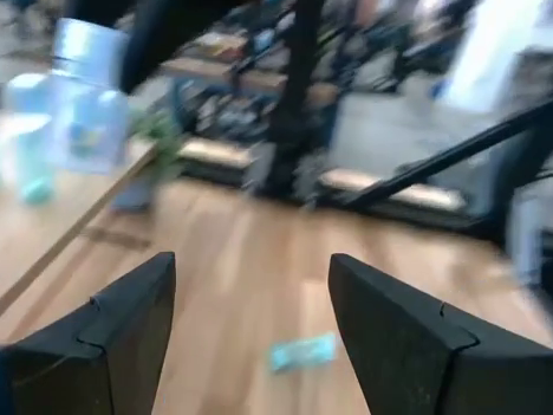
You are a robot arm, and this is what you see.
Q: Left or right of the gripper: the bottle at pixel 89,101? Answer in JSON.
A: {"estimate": "left"}
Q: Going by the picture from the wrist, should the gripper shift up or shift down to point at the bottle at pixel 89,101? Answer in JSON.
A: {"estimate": "up"}
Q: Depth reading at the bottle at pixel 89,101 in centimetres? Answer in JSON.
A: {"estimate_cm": 15.9}
